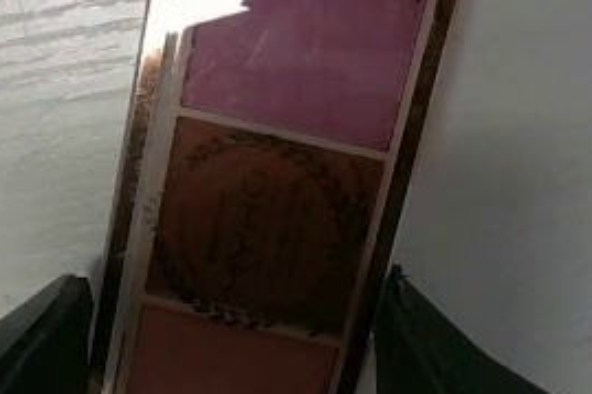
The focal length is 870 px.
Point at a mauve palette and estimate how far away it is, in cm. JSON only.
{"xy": [298, 12], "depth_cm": 13.4}
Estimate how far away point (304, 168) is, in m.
0.140
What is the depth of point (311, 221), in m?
0.142
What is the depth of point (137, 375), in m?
0.150
